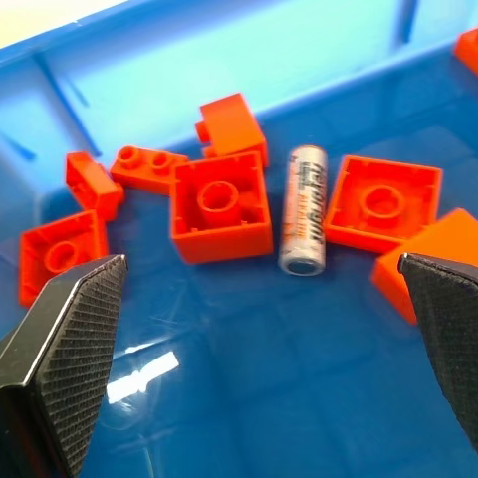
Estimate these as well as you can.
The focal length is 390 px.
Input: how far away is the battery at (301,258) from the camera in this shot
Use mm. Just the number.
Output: 135
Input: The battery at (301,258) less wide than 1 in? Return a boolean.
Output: true
